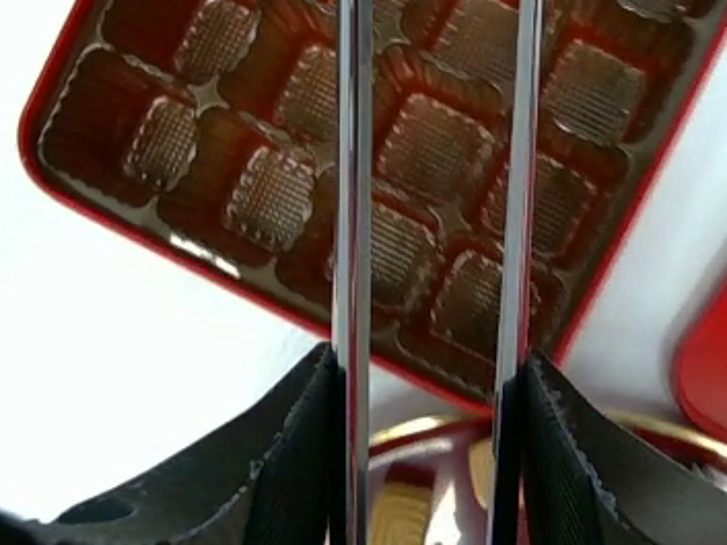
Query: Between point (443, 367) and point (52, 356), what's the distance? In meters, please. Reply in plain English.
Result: The distance separating point (443, 367) and point (52, 356) is roughly 0.160 meters.
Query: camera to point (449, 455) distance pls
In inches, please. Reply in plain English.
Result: Point (449, 455) has a depth from the camera of 11.2 inches.
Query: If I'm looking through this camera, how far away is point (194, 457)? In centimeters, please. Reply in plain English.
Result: The depth of point (194, 457) is 9.6 centimeters.
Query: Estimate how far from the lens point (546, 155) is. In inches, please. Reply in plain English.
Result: The estimated depth of point (546, 155) from the camera is 11.2 inches.
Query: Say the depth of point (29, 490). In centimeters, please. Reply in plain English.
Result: The distance between the lens and point (29, 490) is 32.0 centimeters.
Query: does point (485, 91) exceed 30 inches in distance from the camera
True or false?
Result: False
